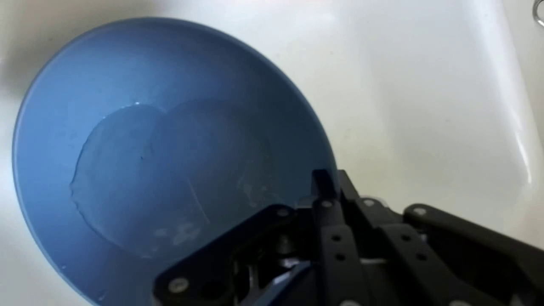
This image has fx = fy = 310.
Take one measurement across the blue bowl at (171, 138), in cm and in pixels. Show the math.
True size ≈ 15.4 cm
Opposite edges: (30, 227), (270, 63)
Apparent size = √((270 − 30)² + (227 − 63)²) = 291 px
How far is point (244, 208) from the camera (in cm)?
20.9
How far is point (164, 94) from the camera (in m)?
0.19
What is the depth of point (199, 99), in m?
0.20
